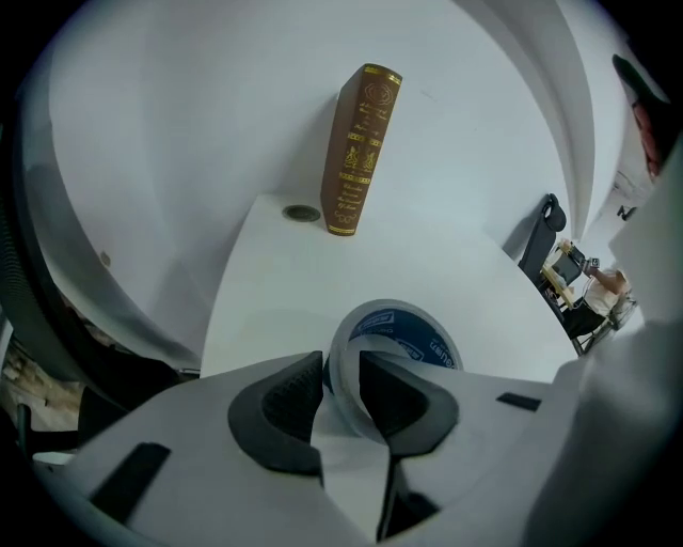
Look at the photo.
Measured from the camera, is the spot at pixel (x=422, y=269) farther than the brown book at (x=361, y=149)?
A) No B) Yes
B
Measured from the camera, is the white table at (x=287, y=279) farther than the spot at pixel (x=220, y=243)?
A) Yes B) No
B
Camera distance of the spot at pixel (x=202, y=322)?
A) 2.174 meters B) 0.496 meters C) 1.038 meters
B
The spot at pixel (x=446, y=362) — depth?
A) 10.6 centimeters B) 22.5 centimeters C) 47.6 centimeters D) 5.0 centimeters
A
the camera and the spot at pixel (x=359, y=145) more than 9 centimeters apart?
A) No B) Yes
B
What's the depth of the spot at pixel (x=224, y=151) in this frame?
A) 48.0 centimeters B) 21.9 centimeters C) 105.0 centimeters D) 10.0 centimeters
B
